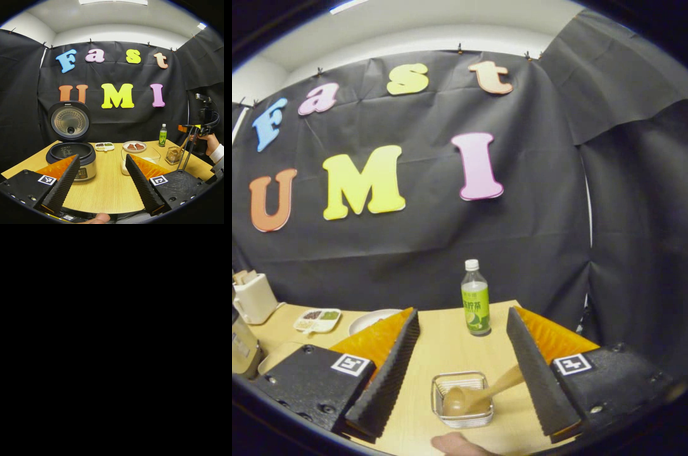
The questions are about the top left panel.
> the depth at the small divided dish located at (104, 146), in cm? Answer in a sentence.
The small divided dish located at (104, 146) is at a depth of 77.9 centimetres.
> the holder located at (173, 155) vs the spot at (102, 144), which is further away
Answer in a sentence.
Of the holder located at (173, 155) and the spot at (102, 144), the one sitting further away is the spot at (102, 144).
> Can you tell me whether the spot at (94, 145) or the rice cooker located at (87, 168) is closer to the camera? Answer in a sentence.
The nearer to the camera, of the spot at (94, 145) and the rice cooker located at (87, 168), is the rice cooker located at (87, 168).
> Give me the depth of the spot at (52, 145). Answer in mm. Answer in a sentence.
Relative to the camera, the spot at (52, 145) sits at a depth of 702 millimetres.
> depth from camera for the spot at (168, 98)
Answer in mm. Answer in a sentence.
From where the picture was taken, the spot at (168, 98) is about 1011 millimetres away.
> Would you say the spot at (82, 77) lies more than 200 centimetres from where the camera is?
No
